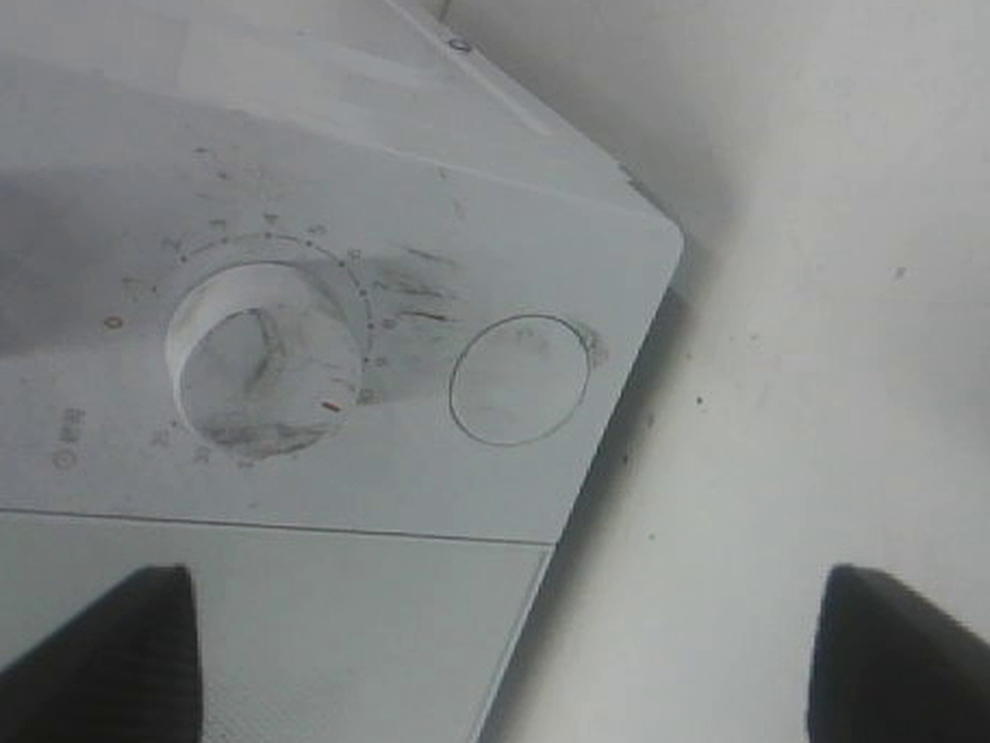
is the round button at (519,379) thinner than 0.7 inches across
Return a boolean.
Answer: false
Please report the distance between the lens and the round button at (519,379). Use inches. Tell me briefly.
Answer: Roughly 10.1 inches from the viewpoint.
